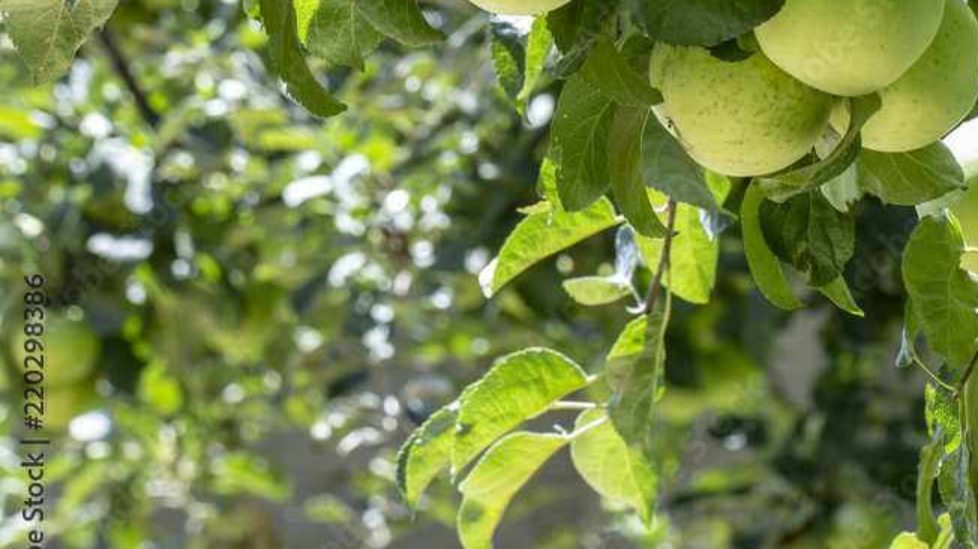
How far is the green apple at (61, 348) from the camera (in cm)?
317.0
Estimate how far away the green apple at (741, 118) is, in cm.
135.7
